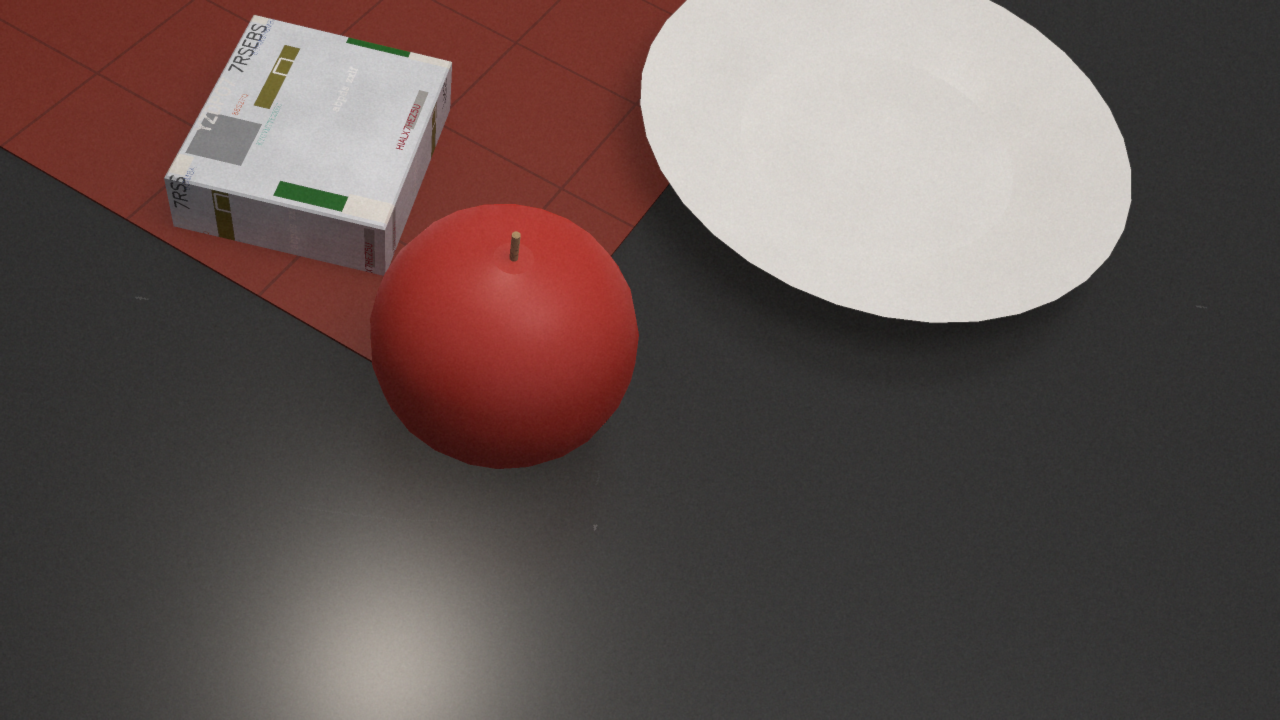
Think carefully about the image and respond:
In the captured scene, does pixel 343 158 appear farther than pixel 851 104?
No

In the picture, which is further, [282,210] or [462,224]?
[282,210]

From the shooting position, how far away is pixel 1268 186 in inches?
22.28

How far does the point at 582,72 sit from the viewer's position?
54.4 cm

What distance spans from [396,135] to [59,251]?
0.393ft

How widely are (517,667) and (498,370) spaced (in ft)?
0.292

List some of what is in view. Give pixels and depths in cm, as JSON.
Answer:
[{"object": "box", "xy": [312, 145], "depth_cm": 46.6}]

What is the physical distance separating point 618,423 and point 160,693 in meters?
0.163

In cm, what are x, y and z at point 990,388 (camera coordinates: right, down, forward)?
(12.5, 1.0, 48.2)

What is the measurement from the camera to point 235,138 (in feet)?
1.519

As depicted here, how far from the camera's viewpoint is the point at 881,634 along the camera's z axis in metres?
0.420

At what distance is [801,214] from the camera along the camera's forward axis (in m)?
0.511

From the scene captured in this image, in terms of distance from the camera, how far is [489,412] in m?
0.382

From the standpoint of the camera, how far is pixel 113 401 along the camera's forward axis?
42.8 cm

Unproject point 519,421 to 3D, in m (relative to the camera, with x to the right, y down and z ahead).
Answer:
(-0.034, 0.017, 0.385)

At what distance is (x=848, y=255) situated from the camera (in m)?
0.498

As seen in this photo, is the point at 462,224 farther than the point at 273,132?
No

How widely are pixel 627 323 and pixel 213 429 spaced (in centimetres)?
13.7
